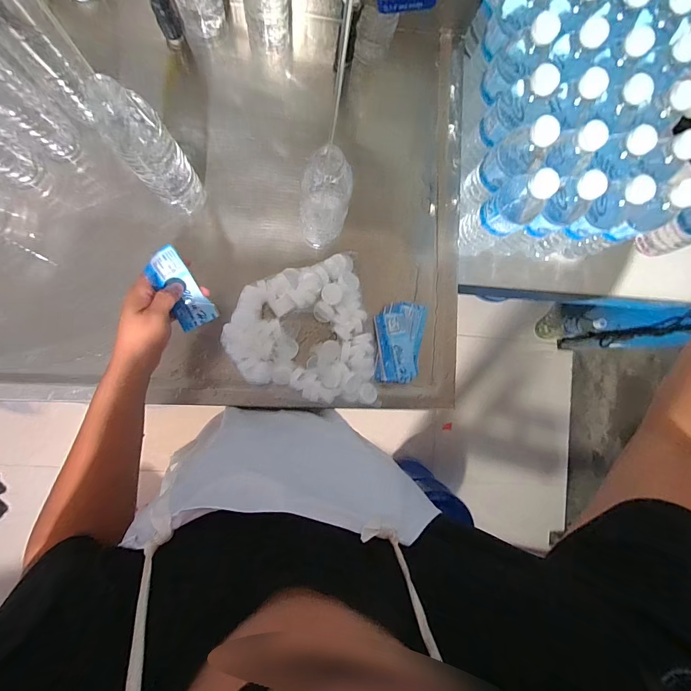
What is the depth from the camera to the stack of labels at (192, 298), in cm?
41.5
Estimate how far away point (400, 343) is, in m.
0.540
